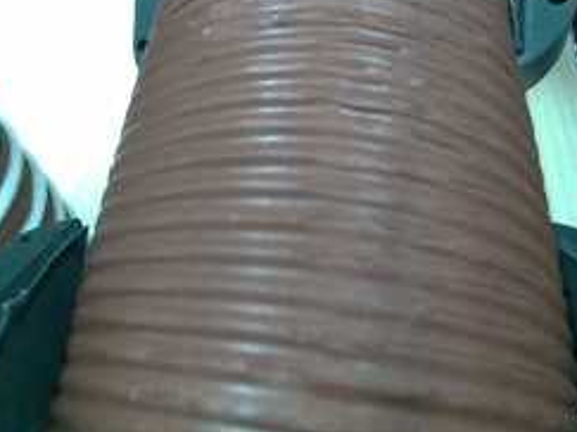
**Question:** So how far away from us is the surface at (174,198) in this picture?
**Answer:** 2.5 inches

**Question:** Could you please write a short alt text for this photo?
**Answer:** Close-up of a brown, ribbed, rounded object with dark gripper parts at the edges.

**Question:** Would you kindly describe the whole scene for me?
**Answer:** A rounded brown object with horizontal ridges and a slight shine fills most of the view, with dark gripper parts around it. At the left edge, part of another curved object with white and brown bands can be seen. The background is very bright, with a pale surface showing at the right.

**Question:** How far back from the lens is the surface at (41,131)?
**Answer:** 10.7 inches

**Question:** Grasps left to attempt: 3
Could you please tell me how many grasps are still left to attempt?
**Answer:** There are 3 grasps left to attempt.

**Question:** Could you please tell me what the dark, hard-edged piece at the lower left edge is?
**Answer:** It looks to be part of the gripper that the camera is mounted on.

